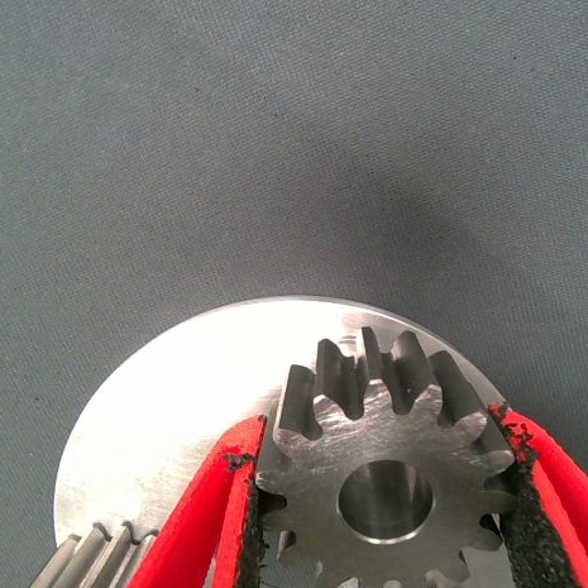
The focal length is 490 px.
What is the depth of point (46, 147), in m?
0.118
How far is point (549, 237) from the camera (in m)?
0.128
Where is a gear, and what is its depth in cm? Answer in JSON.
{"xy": [391, 443], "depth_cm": 7.3}
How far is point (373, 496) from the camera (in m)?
0.082
